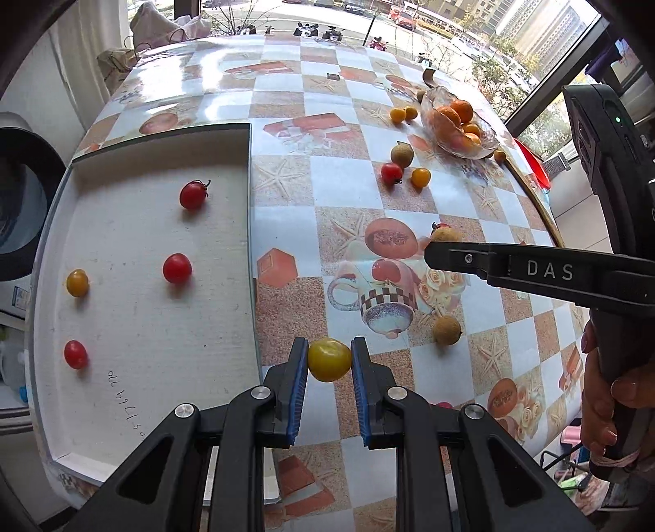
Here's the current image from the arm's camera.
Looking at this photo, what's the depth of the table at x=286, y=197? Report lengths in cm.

~21.1 cm.

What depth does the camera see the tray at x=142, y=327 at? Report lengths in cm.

~14.7 cm.

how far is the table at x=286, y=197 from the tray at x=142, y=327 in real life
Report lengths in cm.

~16.1 cm.

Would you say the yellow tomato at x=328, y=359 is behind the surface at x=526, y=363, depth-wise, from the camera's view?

No.

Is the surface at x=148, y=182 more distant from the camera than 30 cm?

No.

